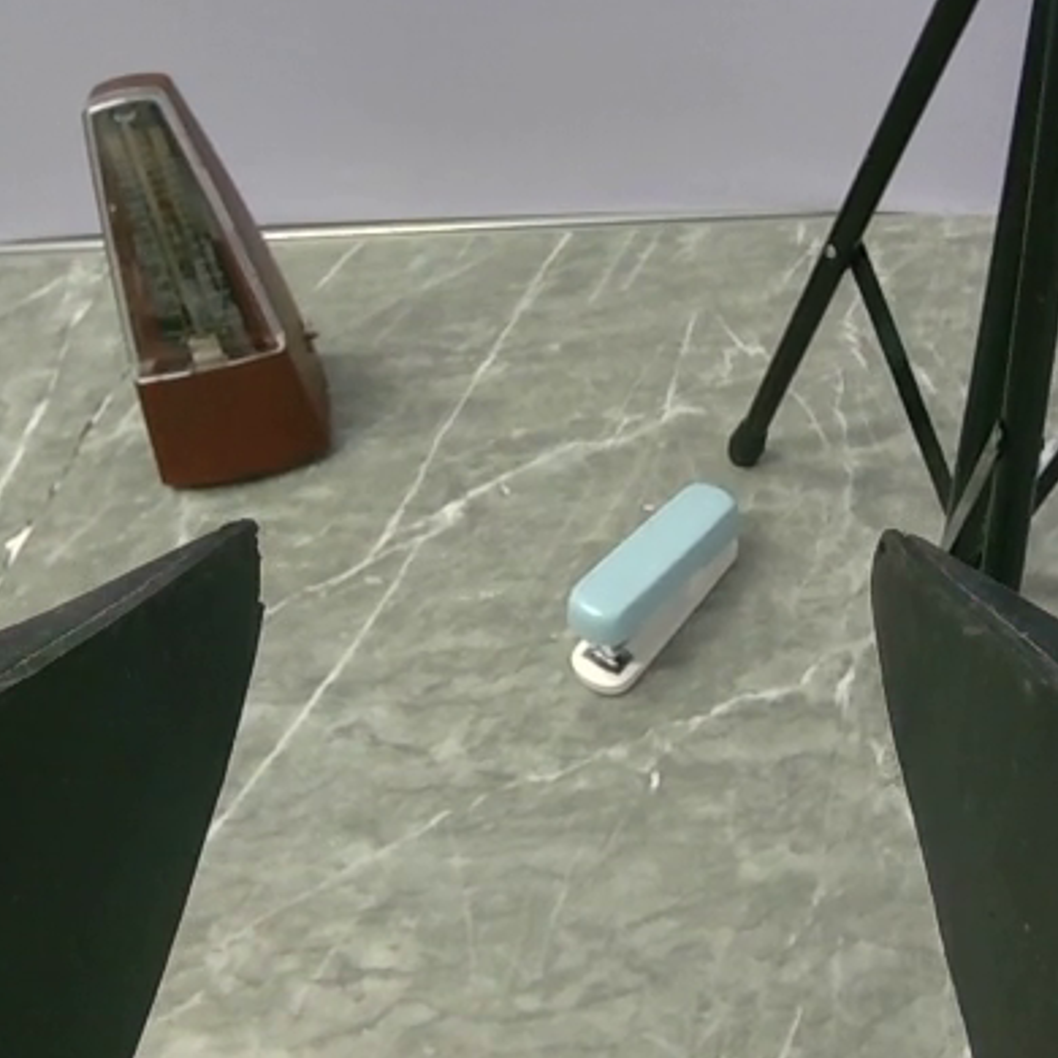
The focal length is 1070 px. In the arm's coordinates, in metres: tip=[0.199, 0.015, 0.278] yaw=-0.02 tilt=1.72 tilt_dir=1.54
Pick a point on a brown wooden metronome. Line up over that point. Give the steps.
Brown wooden metronome: pixel (229, 367)
Spot straight below the gripper: below the picture
Error right in the picture ≈ -0.213 m
Error up in the picture ≈ 0.329 m
Picture right, in the arm's axes = (cos(yaw), sin(yaw)) = (cos(-0.02), sin(-0.02)) = (1.000, -0.020)
Picture up, in the arm's axes = (-sin(yaw), cos(yaw)) = (0.020, 1.000)
Move = error right · picture right + error up · picture up = -0.213 · (1.000, -0.020) + 0.329 · (0.020, 1.000) = (-0.206, 0.333) m
New position = tip + move = (0.199, 0.015) + (-0.206, 0.333) = (-0.007, 0.348) m
Distance to move = √((-0.206)² + 0.333²) = 0.392 m
Lined up to begin with (within 0.02 m)? 0.392 ≥ 0.02, so no
